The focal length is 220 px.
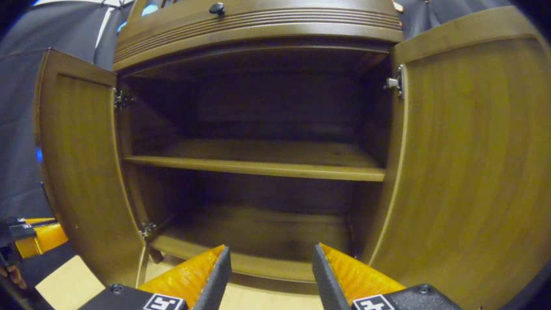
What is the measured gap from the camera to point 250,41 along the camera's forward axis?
27.6cm

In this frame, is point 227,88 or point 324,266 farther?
point 227,88

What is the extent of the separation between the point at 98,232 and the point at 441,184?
0.597 meters

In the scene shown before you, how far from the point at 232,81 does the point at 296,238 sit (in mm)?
552

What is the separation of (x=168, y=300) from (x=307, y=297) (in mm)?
525

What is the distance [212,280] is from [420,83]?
300 millimetres

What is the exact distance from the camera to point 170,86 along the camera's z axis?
0.500 meters

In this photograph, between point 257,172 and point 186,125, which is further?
point 186,125

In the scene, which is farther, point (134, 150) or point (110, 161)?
point (134, 150)

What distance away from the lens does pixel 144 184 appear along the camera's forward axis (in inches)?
18.06

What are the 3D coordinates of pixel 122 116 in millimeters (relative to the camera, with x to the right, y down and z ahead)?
(-335, -102, 365)

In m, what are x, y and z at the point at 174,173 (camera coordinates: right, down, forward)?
(-0.312, 0.062, 0.593)

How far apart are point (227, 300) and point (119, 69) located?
0.674 metres

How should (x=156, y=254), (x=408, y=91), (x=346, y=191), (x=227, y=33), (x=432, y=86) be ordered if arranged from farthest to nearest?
(x=346, y=191) > (x=156, y=254) > (x=227, y=33) > (x=408, y=91) > (x=432, y=86)

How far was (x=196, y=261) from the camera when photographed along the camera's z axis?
11.8cm

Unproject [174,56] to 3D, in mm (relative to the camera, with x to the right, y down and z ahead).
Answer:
(-179, -204, 307)

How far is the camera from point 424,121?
0.201 meters

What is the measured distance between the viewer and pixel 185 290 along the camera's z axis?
0.081 metres

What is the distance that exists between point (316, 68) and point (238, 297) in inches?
27.18

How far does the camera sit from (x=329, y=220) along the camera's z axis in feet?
2.171

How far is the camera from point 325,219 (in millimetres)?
666

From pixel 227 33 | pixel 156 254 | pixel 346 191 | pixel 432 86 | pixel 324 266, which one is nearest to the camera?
pixel 324 266

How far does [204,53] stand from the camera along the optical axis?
29.7 centimetres
